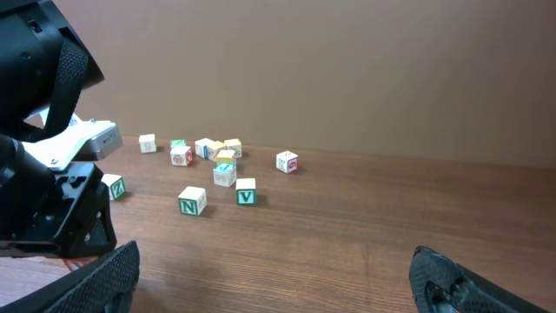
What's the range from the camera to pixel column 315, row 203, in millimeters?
~450 mm
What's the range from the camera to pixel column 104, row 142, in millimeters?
~255 mm
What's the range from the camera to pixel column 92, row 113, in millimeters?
~690 mm
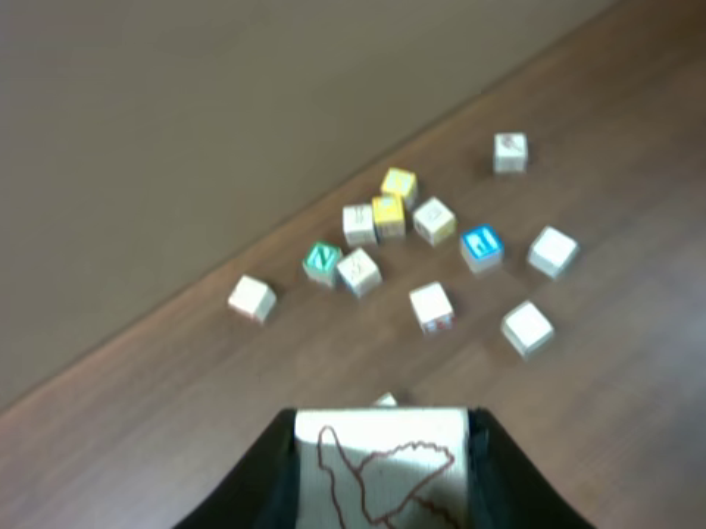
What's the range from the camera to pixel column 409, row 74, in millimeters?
~488 mm
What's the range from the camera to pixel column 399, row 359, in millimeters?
~442 mm
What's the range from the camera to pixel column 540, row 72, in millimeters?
~565 mm
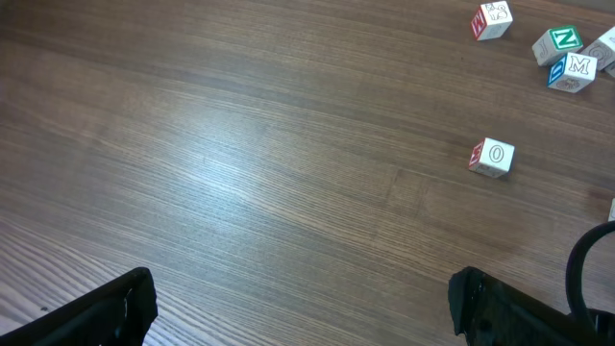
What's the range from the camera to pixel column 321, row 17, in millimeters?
~427 mm
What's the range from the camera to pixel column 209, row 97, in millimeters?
~406 mm
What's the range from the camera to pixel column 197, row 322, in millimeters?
~331 mm
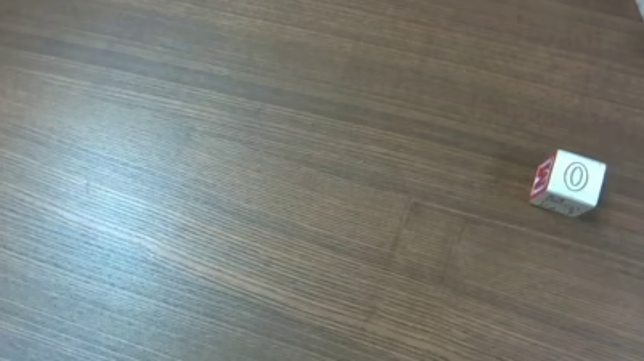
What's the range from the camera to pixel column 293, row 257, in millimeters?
~356 mm
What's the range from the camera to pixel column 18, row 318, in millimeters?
~330 mm
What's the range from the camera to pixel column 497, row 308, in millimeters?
~353 mm
